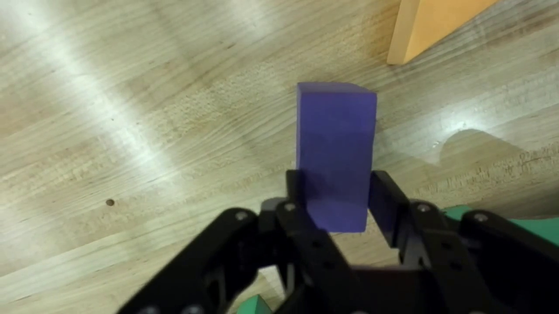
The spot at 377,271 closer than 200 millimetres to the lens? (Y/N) Y
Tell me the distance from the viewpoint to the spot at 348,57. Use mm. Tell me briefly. It's roughly 227 millimetres from the lens.
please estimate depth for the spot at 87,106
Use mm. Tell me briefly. 248 millimetres or so.
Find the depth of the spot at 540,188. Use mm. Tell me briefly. Approximately 247 millimetres.
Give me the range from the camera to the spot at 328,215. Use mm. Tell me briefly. Its depth is about 166 millimetres.
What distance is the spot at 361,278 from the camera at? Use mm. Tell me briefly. It's about 89 millimetres away.
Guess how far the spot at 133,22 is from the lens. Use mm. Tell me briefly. I'd say 228 millimetres.
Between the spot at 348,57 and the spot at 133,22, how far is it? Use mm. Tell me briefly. ~155 millimetres
